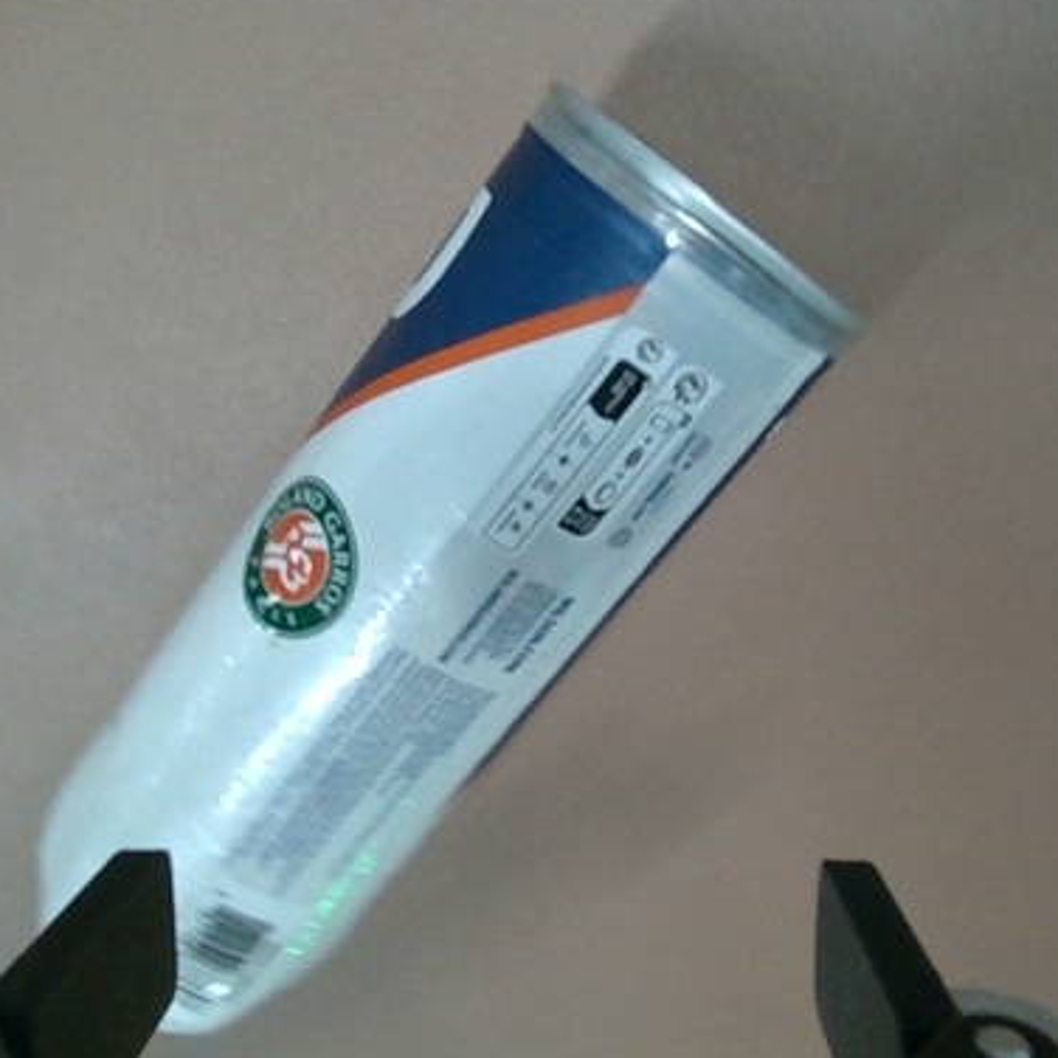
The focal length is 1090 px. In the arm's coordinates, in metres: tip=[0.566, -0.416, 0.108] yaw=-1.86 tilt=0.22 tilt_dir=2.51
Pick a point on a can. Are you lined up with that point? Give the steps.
Can: at (603, 341)
Going straight down, the gripper lands at: (537, 727)
Error right in the image ≈ 0.015 m
Error up in the image ≈ 0.082 m
Image right, in the arm's axes = (cos(yaw), sin(yaw)) = (cos(-1.86), sin(-1.86)) = (-0.285, -0.958)
Image up, in the arm's axes = (-sin(yaw), cos(yaw)) = (0.958, -0.285)
Move = error right * image right + error up * image up = 0.015 * (-0.285, -0.958) + 0.082 * (0.958, -0.285) = (0.074, -0.038) m
New position = tip + move = (0.566, -0.416) + (0.074, -0.038) = (0.640, -0.454) m
Distance to move = sqrt(0.074^2 + (-0.038)^2) = 0.083 m
Lined up (within 0.02 m)? 0.083 >= 0.02, so no
